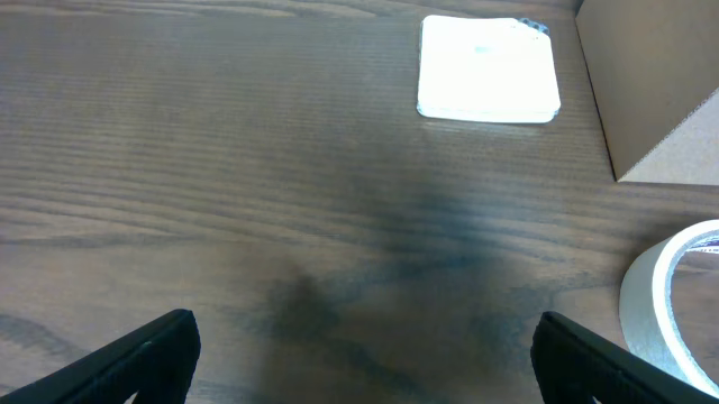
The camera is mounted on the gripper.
To be in line with the box seen at (x=649, y=38), the fingertips should slide 0.140m to the right.
Relative to my fingers, the pale tape roll seen at (x=649, y=330) is on my right.
In the wrist view, the vertical jog that puts the tool tip in line with the box seen at (x=649, y=38) is 0.067m up.
Measured along the approach axis, the fingertips are short of the box seen at (x=649, y=38) by 0.122m.
The pale tape roll seen at (x=649, y=330) lies ahead of the gripper tips, along the gripper axis, by 0.036m.
